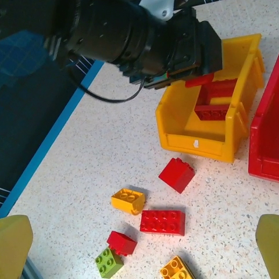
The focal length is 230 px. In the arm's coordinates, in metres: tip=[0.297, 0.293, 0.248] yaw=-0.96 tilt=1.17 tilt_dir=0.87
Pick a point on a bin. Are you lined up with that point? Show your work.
Bin: pixel (191, 140)
Where the gripper would land if lowered straight down: (253, 277)
Offset right in the picture ≈ -0.028 m
Offset up in the picture ≈ 0.172 m
Picture right, in the arm's axes = (cos(yaw), sin(yaw)) = (cos(-0.96), sin(-0.96)) = (0.574, -0.819)
Picture up, in the arm's axes = (-sin(yaw), cos(yaw)) = (0.819, 0.574)
Move = offset right × picture right + offset up × picture up = -0.028 × (0.574, -0.819) + 0.172 × (0.819, 0.574) = (0.125, 0.122) m
Goal = tip + move = (0.297, 0.293) + (0.125, 0.122) = (0.422, 0.415) m
Length of the move = √(0.125² + 0.122²) = 0.175 m
Lined up (within 0.02 m)? 0.175 ≥ 0.02, so no
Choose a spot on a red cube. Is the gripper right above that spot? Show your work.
Red cube: pixel (176, 175)
Where the gripper would land if lowered straight down: (253, 277)
Offset right in the picture ≈ -0.064 m
Offset up in the picture ≈ 0.132 m
Picture right, in the arm's axes = (cos(yaw), sin(yaw)) = (cos(-0.96), sin(-0.96)) = (0.574, -0.819)
Picture up, in the arm's axes = (-sin(yaw), cos(yaw)) = (0.819, 0.574)
Move = offset right × picture right + offset up × picture up = -0.064 × (0.574, -0.819) + 0.132 × (0.819, 0.574) = (0.071, 0.128) m
Goal = tip + move = (0.297, 0.293) + (0.071, 0.128) = (0.368, 0.421) m
Length of the move = √(0.071² + 0.128²) = 0.146 m
Lined up (within 0.02 m)? 0.146 ≥ 0.02, so no
